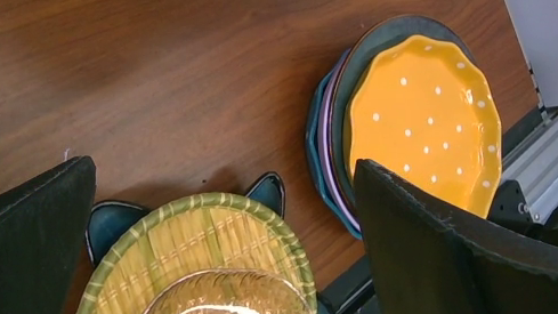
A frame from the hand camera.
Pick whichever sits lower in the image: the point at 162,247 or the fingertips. the point at 162,247
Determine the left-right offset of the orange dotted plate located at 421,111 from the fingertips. right by 17.2 centimeters
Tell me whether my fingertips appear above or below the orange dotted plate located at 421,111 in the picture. below
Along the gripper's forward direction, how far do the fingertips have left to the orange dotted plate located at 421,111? 18.4 centimeters
